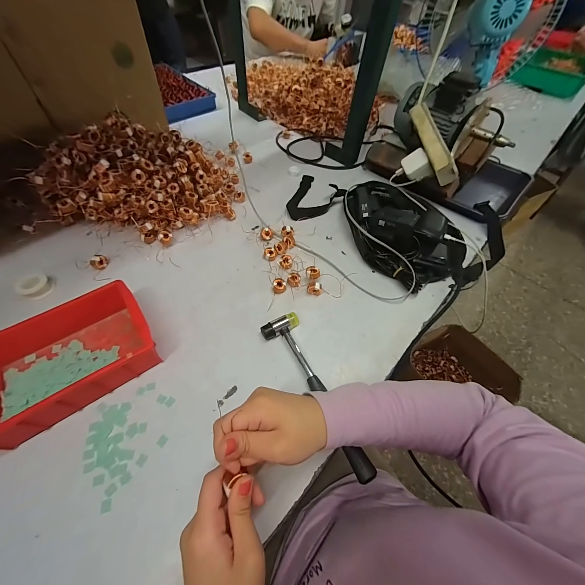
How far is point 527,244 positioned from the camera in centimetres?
156.6

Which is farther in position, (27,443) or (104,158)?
(104,158)

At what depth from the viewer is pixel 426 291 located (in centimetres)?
47.2

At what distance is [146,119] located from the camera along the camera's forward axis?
0.647 m

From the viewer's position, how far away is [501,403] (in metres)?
0.285

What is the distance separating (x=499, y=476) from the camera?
8.74 inches

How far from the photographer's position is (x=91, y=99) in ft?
1.786

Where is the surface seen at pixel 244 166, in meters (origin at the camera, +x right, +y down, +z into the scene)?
(-0.122, -0.322, 0.647)

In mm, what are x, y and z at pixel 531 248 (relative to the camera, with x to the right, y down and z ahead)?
(1474, -268, 1556)

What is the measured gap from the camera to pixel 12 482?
11.20 inches

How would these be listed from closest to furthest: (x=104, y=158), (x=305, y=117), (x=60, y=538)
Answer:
(x=60, y=538) → (x=104, y=158) → (x=305, y=117)

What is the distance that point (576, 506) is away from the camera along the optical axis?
0.171 m

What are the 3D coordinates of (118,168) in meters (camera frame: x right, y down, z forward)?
(-0.317, -0.227, 0.462)

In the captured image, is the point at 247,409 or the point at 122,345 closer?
the point at 247,409

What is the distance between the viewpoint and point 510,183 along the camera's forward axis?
0.665 meters

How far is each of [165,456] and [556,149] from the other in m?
2.306

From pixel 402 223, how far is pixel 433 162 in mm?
172

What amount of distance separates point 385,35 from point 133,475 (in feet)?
2.686

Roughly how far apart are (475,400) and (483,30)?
0.825 meters

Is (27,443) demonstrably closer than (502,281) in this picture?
Yes

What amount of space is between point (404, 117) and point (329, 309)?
1.761 ft

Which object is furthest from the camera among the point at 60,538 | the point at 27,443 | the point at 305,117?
the point at 305,117

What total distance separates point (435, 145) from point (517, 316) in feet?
4.028
